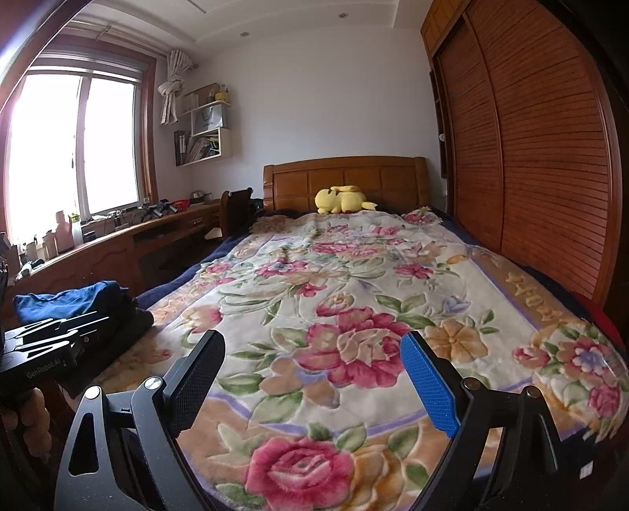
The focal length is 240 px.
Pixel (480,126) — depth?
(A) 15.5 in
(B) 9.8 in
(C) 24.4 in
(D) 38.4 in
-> (D)
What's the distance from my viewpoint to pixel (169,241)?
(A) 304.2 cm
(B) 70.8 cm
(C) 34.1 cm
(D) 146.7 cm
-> (D)
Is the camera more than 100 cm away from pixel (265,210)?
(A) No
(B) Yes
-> (B)
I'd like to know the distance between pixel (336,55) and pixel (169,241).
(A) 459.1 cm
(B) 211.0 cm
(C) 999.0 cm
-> (B)
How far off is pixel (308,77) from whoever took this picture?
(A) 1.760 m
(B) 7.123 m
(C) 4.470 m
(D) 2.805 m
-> (A)
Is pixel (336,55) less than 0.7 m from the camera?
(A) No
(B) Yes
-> (A)
